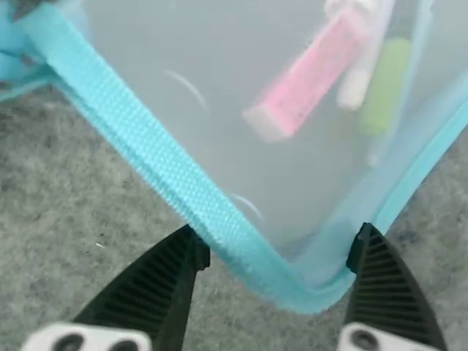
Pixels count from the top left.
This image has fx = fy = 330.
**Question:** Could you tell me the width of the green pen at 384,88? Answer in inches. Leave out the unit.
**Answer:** 0.7

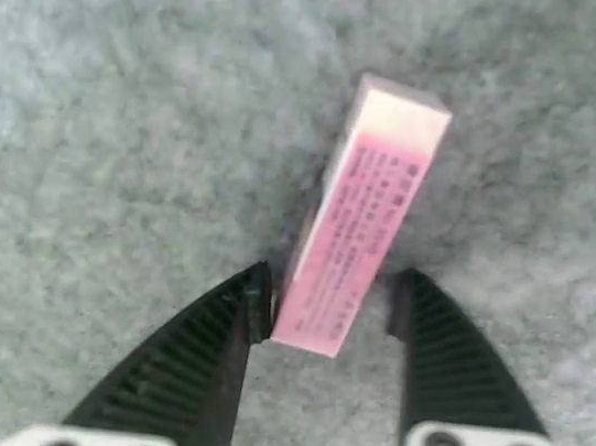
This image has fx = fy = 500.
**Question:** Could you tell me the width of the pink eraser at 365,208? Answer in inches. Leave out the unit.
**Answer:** 0.7

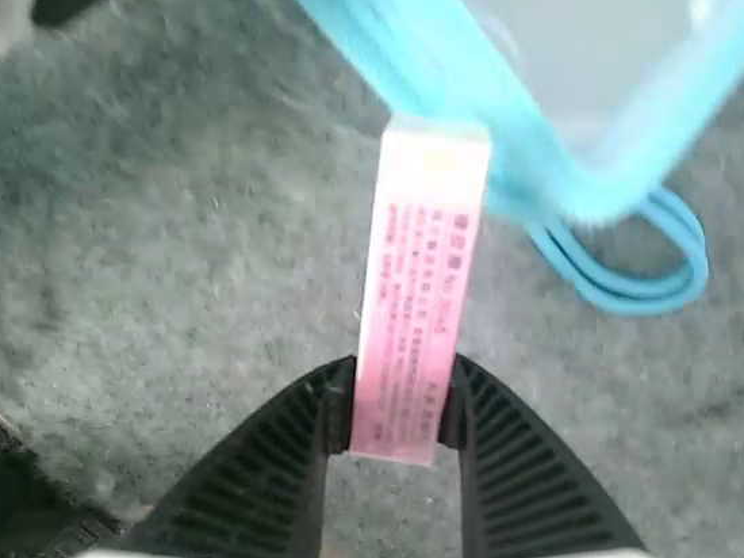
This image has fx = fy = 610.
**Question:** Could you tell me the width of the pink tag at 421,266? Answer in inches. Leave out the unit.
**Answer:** 0.8

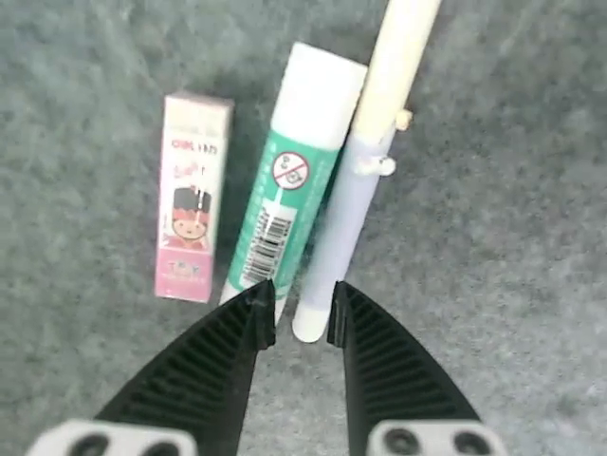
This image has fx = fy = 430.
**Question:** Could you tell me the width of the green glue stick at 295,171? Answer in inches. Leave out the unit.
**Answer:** 0.8

